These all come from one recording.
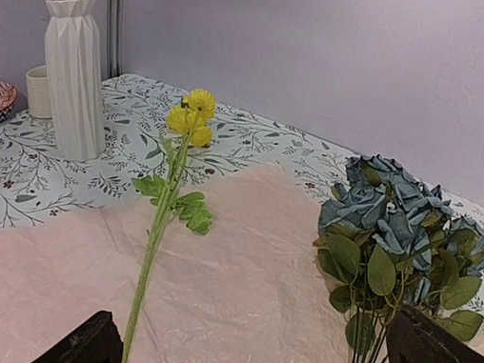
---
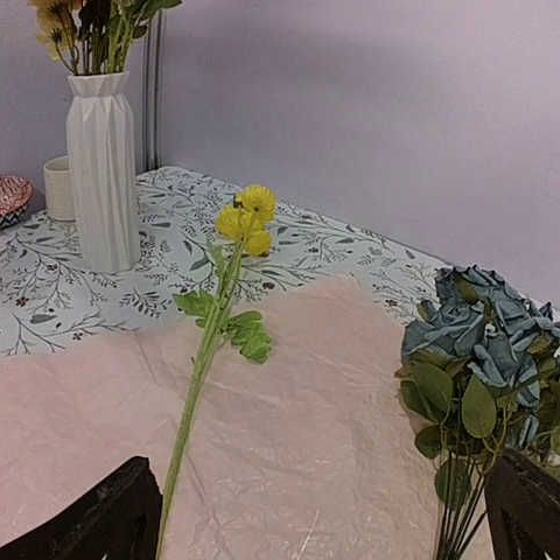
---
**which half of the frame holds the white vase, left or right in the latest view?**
Left

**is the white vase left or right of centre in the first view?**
Left

